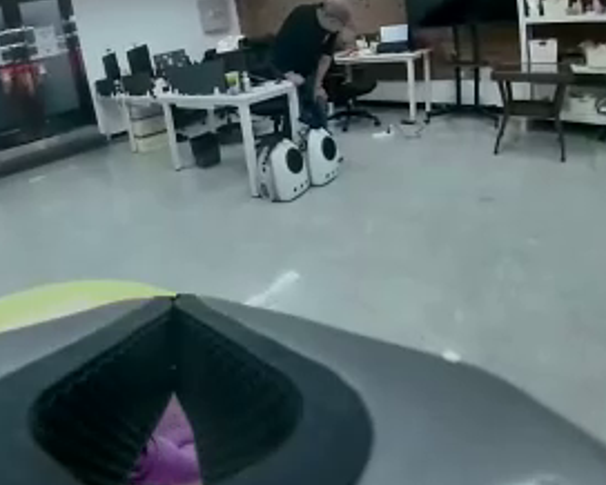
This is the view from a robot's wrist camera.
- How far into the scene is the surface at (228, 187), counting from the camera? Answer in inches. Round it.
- 97 inches from the camera.
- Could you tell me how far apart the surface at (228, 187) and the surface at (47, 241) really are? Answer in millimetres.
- Around 1347 millimetres.
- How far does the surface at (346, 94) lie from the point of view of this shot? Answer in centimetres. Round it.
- 333 centimetres, roughly.
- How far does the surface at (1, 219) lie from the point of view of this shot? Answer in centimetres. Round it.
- Approximately 205 centimetres.
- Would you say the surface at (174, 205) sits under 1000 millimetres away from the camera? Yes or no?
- no
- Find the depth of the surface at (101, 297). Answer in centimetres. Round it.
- 47 centimetres from the camera.
